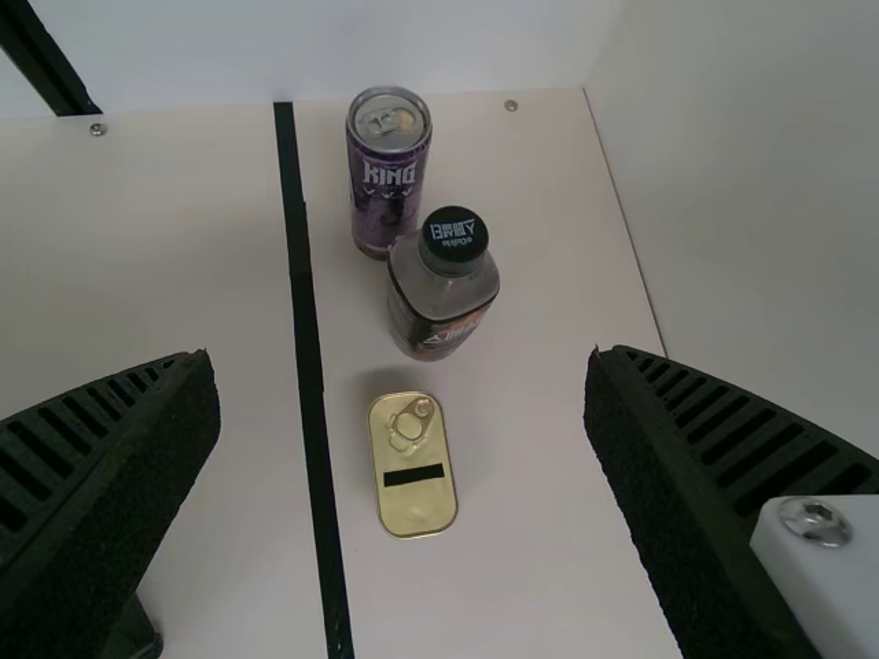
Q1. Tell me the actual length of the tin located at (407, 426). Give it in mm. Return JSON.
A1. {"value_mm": 101}

